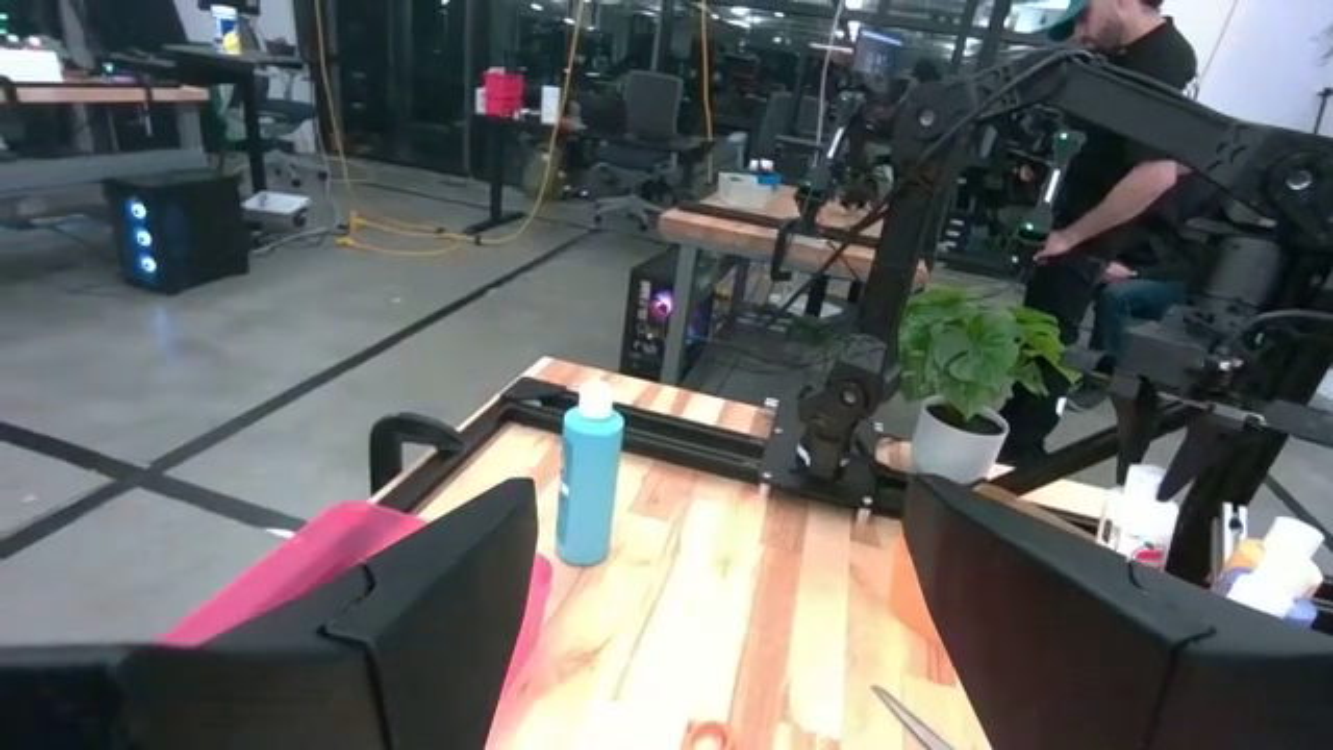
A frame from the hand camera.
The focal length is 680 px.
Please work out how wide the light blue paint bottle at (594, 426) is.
47 mm
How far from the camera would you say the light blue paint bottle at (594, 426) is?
547 mm
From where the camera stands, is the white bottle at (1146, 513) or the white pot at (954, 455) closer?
the white bottle
